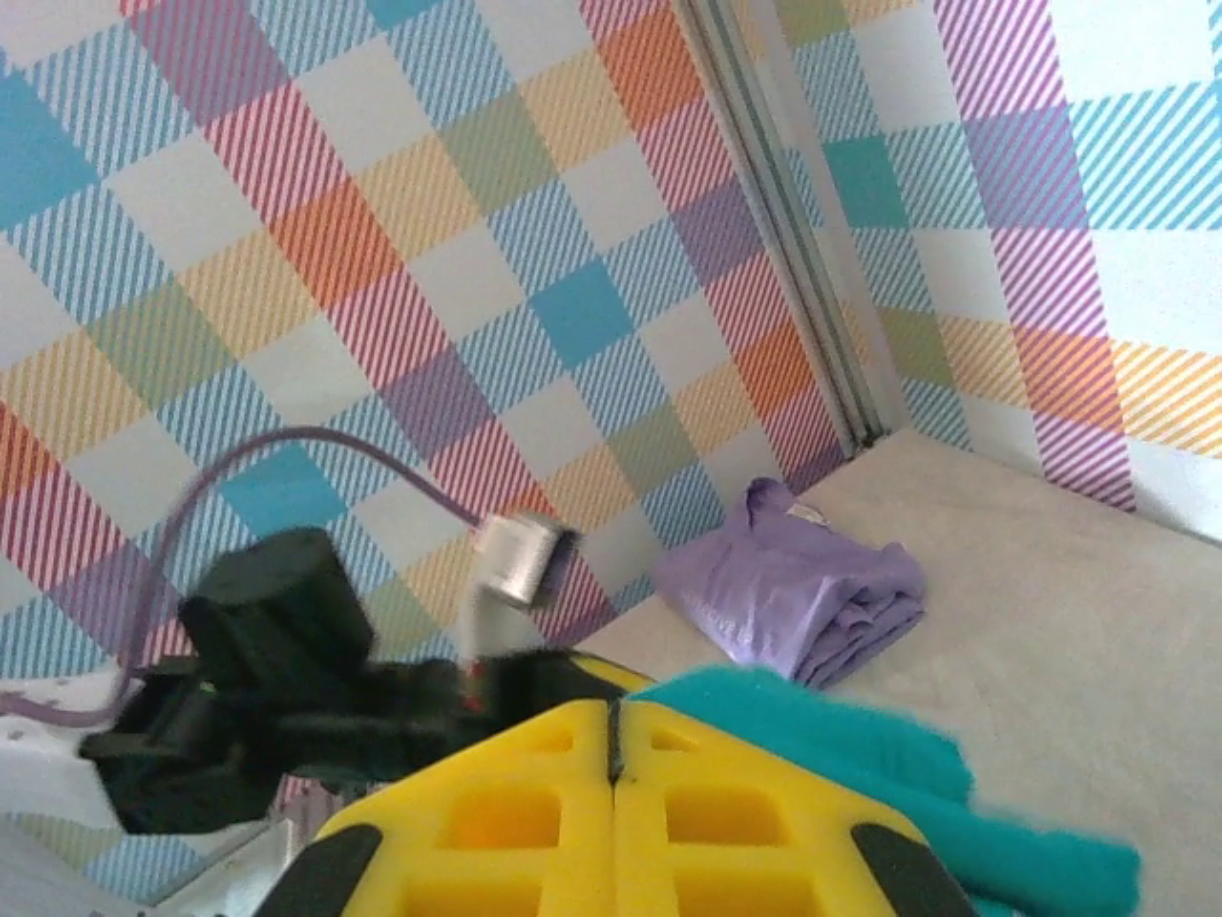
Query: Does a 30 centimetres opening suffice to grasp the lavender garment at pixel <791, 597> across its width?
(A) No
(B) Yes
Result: B
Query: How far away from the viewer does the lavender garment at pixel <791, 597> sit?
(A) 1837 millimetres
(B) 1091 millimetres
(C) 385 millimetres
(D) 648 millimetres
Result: D
